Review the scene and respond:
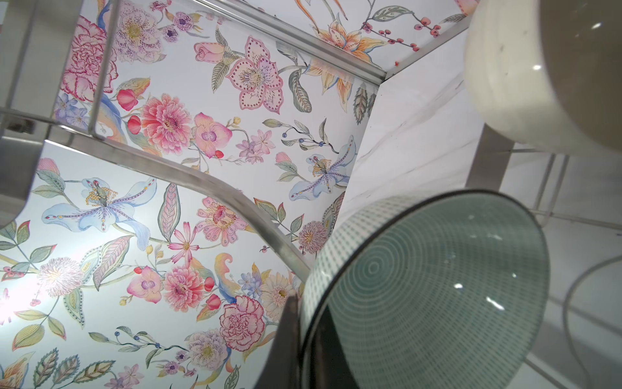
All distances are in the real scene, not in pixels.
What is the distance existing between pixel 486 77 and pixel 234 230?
590mm

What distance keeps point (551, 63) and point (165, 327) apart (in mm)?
811

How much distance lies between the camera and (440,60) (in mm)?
350

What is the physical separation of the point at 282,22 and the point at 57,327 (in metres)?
0.911

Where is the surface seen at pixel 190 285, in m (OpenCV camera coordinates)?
(-0.307, 0.260, 0.594)

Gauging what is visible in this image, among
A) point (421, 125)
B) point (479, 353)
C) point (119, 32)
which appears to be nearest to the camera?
point (479, 353)

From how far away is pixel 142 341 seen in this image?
58.9cm

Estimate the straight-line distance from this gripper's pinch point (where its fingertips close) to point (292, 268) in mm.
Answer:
54

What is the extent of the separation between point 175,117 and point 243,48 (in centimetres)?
23.6

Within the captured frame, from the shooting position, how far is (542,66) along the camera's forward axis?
0.087m

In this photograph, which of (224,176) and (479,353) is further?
(224,176)

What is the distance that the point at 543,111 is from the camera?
94 mm

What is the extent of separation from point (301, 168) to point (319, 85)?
218mm

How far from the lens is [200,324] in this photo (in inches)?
24.05

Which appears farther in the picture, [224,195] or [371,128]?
[371,128]

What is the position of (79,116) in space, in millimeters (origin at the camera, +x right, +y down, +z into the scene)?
(-522, -147, 506)

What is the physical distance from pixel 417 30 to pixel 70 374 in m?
1.124

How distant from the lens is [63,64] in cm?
11.5

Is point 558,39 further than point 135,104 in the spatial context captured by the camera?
No

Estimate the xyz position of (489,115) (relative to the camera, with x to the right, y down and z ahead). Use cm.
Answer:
(10.6, -3.7, 12.3)

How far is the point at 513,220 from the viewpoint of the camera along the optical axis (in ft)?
0.300

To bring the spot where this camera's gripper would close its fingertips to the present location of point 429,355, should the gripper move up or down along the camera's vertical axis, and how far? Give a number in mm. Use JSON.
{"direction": "down", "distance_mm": 35}

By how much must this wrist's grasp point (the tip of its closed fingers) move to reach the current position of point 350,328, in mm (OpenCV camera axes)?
(27, 23, 23)

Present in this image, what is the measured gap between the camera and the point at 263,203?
60.5 centimetres

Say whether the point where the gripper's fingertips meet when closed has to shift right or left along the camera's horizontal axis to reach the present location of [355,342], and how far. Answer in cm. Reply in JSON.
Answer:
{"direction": "right", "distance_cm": 2.9}

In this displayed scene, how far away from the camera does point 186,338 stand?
1.995ft

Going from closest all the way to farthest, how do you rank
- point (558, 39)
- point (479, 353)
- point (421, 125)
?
point (558, 39)
point (479, 353)
point (421, 125)
